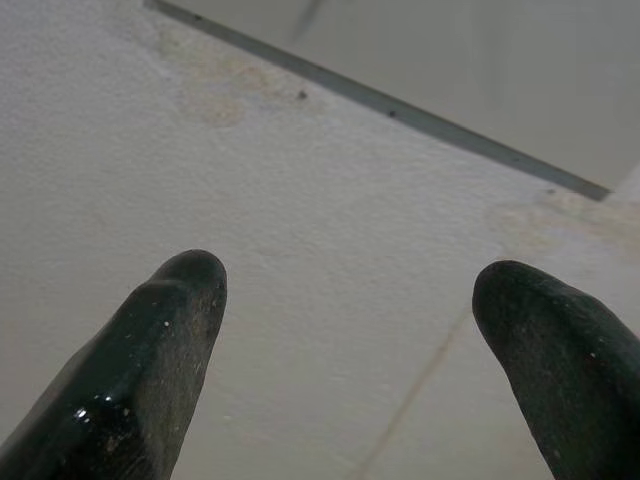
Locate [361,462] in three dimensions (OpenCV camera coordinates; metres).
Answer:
(0.037, 0.226, 0.399)

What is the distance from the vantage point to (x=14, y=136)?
230 mm

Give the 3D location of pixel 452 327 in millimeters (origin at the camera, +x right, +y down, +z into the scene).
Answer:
(97, 70, 305)

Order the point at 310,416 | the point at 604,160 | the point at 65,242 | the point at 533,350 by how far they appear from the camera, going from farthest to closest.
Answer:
1. the point at 310,416
2. the point at 65,242
3. the point at 604,160
4. the point at 533,350

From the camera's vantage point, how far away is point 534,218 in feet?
0.841

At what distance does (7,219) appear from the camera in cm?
25.9

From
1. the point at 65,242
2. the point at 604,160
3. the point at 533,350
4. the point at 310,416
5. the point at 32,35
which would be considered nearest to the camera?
the point at 533,350

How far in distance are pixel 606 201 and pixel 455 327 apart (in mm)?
131

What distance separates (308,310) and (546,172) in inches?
7.11

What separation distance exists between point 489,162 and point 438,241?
0.059 metres

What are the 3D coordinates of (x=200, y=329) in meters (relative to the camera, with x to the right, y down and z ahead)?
(-0.025, 0.019, 0.082)

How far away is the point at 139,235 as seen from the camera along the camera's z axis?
10.42 inches

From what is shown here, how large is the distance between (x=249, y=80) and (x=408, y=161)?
0.100 m

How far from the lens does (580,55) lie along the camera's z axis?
0.205 meters

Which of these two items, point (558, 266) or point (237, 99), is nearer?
point (237, 99)

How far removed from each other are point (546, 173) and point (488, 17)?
0.098 meters

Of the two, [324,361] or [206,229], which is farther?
[324,361]

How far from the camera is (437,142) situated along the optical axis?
0.231 meters

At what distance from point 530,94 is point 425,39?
6.5 cm

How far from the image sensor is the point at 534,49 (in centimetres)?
20.3

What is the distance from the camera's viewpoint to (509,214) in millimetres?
255

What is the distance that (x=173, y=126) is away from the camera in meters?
0.228

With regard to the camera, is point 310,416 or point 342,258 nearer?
point 342,258
